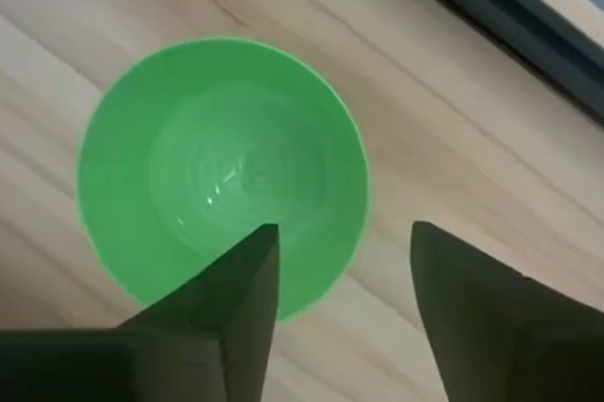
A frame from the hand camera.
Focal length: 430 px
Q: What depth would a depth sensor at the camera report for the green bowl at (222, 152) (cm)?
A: 21.0 cm.
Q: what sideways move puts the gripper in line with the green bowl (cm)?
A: 5.2 cm left.
